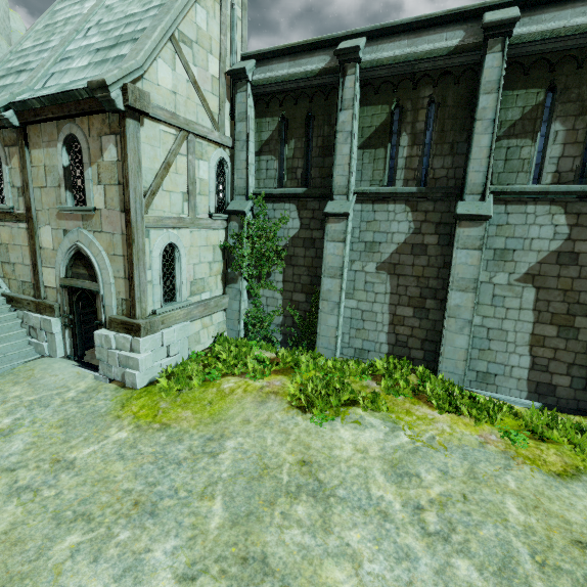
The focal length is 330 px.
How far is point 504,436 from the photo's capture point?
7.00 meters

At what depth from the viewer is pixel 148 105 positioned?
786 centimetres

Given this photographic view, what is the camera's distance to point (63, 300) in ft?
32.3

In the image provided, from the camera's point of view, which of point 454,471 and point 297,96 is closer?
point 454,471

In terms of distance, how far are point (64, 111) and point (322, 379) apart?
9.67 metres

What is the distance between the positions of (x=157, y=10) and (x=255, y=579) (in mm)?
12911

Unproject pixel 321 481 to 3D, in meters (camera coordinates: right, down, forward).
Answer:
(0.51, 3.44, 6.08)

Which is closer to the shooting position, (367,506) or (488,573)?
(488,573)

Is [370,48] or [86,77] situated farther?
[370,48]

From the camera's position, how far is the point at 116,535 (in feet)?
16.0

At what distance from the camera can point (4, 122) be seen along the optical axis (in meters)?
9.07

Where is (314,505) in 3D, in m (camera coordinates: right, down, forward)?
(0.35, 3.55, 5.56)

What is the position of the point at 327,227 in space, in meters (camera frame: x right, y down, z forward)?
(1.08, -2.10, 10.37)

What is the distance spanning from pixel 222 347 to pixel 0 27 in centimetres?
2373

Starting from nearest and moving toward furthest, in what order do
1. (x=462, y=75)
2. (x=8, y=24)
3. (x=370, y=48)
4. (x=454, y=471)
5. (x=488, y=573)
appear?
(x=488, y=573) < (x=454, y=471) < (x=462, y=75) < (x=370, y=48) < (x=8, y=24)

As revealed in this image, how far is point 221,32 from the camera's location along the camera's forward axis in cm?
1038

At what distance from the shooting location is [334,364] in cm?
997

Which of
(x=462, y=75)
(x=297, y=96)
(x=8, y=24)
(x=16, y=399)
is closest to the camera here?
(x=16, y=399)

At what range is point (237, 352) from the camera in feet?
34.0

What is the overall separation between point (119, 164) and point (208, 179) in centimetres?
310

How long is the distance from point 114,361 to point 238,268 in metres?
5.02

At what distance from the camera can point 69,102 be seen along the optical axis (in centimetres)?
814

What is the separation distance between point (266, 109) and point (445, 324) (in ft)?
29.9
